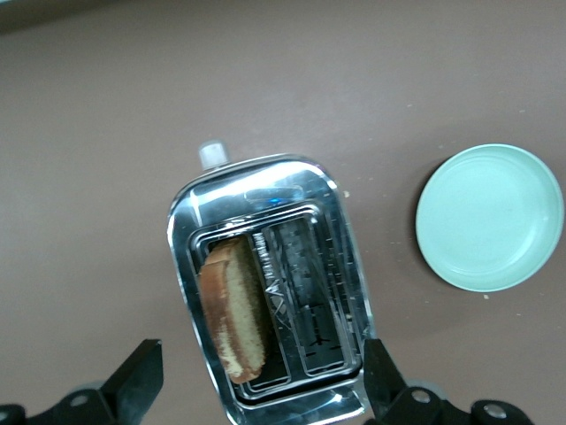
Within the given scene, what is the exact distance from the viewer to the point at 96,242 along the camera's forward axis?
18.19 inches

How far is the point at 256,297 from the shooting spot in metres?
0.305

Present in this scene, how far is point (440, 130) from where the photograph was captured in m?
0.462

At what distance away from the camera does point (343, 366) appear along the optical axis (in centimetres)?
30.3

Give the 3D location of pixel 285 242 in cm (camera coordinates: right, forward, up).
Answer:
(-0.1, 29.2, -2.2)

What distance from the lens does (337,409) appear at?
306mm

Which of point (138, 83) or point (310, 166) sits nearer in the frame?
point (310, 166)

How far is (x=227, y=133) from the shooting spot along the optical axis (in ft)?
1.484

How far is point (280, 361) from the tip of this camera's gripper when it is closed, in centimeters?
15.5

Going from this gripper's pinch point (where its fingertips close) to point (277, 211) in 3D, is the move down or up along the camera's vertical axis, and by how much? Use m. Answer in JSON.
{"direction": "up", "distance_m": 0.066}

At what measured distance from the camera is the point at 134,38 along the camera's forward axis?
43.5 cm

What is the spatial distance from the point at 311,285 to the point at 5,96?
0.460 m

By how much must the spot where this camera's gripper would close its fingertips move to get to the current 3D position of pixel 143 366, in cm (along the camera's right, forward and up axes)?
(-4.5, -3.3, 0.4)

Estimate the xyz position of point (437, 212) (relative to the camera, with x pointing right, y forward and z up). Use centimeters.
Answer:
(20.6, 46.6, 0.5)

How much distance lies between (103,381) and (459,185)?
1.862ft

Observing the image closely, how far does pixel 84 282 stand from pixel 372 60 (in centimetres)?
49.1

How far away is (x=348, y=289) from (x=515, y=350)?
0.379 meters

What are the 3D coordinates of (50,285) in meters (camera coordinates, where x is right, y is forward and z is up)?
(-0.323, 0.466, -0.095)

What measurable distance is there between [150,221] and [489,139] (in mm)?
475

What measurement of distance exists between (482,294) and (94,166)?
568 mm

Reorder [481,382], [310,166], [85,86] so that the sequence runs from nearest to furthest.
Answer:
1. [310,166]
2. [85,86]
3. [481,382]

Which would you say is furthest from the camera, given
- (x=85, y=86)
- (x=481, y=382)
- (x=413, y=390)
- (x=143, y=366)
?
(x=481, y=382)

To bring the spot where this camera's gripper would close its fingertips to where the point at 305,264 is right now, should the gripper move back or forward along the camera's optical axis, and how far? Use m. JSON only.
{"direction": "forward", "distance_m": 0.134}

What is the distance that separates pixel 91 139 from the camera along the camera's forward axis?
0.447m

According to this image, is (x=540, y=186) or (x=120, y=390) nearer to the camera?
(x=120, y=390)

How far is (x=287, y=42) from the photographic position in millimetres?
442

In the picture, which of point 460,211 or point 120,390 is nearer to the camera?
point 120,390
